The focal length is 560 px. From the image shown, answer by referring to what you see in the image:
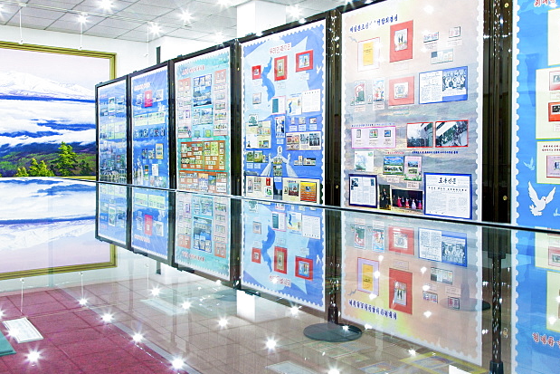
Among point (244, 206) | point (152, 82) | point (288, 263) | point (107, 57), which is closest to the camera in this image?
point (288, 263)

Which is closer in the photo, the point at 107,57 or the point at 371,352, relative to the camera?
the point at 371,352

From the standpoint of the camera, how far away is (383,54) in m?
5.26

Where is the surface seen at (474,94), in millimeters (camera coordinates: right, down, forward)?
(1549, -735, 4370)

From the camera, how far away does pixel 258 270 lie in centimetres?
240

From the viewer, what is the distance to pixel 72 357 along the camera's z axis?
116cm

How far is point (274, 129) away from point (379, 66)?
1864mm

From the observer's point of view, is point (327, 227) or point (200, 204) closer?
point (327, 227)

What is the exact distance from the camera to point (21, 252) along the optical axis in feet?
8.99

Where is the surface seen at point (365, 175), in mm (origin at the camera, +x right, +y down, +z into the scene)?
(844, -118, 5503)

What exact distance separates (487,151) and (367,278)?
2.53 m

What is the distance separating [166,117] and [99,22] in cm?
506

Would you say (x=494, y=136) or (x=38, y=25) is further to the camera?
(x=38, y=25)

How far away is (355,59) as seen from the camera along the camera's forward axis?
558cm

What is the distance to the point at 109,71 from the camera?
606 inches

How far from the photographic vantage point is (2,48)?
14.0 metres

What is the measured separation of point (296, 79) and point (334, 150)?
1.08 meters

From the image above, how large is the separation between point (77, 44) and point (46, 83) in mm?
1347

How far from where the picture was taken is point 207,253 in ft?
9.38

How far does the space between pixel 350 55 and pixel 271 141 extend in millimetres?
1661

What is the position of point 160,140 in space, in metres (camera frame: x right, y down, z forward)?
(-2.08, -0.81, 9.83)

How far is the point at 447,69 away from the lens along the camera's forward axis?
15.1ft

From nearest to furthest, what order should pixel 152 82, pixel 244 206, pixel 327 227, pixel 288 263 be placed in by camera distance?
pixel 288 263, pixel 327 227, pixel 244 206, pixel 152 82
